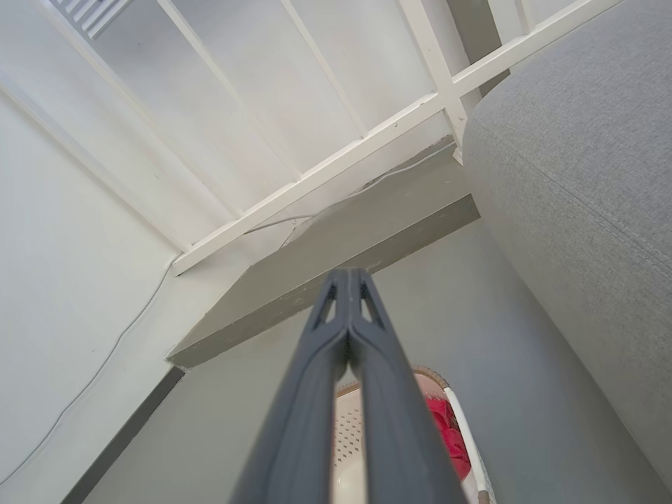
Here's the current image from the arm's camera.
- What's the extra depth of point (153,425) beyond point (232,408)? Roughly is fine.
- About 13 centimetres.
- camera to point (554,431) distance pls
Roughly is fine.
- About 43 centimetres.
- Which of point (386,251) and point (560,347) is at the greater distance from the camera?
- Point (386,251).
